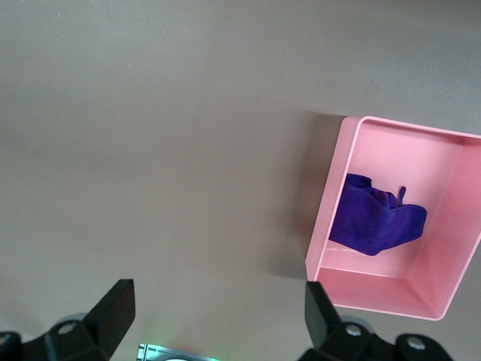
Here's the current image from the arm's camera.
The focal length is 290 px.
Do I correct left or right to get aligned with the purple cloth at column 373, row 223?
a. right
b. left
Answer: a
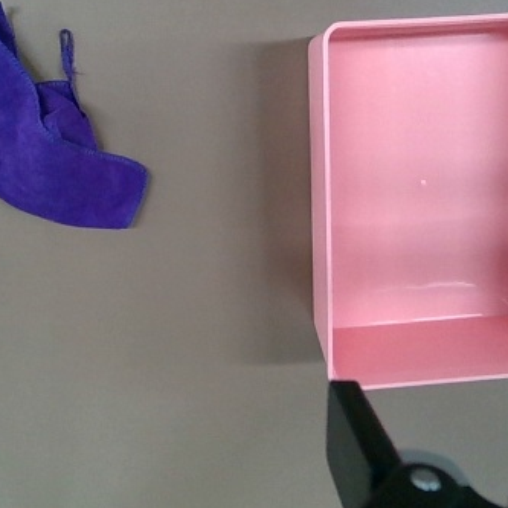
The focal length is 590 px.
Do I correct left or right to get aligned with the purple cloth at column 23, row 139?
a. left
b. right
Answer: a
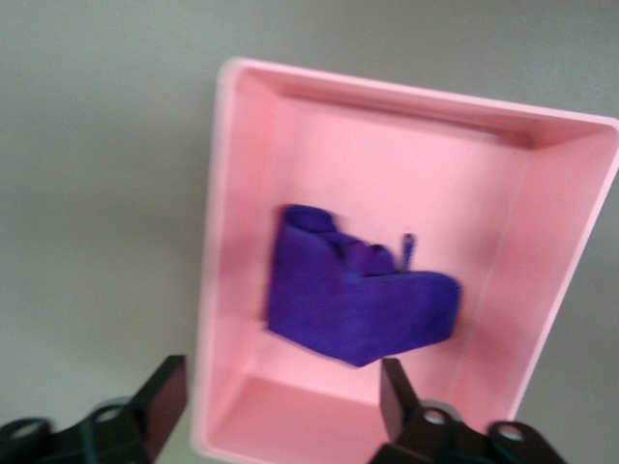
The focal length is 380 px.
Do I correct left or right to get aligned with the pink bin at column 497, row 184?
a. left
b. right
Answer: b
